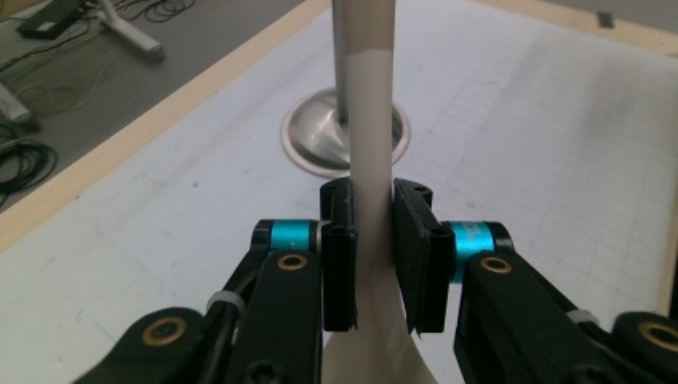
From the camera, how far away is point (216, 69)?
1.588ft

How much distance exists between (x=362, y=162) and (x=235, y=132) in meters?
0.340

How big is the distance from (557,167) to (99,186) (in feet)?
1.599

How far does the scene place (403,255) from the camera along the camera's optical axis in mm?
93

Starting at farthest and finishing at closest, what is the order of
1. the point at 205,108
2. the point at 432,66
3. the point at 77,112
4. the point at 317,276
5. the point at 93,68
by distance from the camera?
the point at 93,68 > the point at 77,112 > the point at 432,66 > the point at 205,108 > the point at 317,276

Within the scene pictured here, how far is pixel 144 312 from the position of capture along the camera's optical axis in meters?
0.289

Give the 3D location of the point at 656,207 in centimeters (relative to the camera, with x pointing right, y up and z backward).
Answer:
(30.9, -1.5, -33.6)

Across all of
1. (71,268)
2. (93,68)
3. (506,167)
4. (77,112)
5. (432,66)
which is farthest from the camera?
(93,68)

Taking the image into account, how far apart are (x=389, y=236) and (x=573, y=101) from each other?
43.4 centimetres

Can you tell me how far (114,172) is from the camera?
379 mm

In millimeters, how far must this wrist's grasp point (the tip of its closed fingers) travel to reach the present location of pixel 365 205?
8

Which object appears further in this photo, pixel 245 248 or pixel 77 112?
pixel 77 112

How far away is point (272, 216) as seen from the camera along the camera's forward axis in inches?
13.41

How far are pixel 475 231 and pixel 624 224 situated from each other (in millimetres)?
342

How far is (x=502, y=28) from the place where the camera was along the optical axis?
1.708ft

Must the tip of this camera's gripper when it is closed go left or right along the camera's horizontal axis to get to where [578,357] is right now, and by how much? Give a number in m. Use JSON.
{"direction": "right", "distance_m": 0.023}

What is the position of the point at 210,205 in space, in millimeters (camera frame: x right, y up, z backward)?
(-130, -14, -350)

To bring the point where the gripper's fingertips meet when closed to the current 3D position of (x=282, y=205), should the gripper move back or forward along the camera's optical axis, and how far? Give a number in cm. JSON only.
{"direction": "forward", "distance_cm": 23.4}

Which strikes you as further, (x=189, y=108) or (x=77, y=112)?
(x=77, y=112)

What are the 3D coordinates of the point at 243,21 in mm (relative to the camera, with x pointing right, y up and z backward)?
(-479, 854, -1733)

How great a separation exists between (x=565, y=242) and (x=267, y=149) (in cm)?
31.2

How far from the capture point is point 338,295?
0.256 ft

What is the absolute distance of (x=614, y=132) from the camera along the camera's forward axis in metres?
0.394

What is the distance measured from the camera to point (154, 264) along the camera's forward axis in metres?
0.314

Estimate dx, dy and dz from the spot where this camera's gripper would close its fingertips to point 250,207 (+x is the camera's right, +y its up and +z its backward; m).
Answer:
(-0.099, -0.008, -0.234)

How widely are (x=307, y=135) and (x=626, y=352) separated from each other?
0.362m

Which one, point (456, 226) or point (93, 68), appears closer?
point (456, 226)
